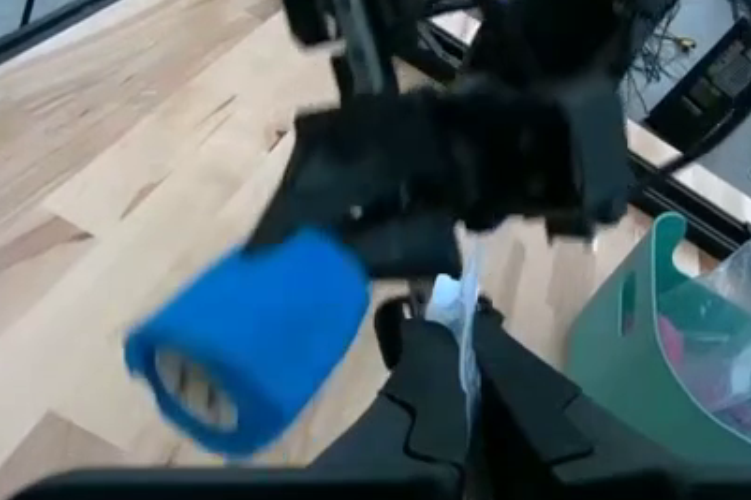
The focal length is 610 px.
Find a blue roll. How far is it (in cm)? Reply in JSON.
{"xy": [238, 351], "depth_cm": 15.3}
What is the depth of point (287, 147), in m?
0.51
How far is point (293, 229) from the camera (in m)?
0.19
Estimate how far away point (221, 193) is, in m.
0.44
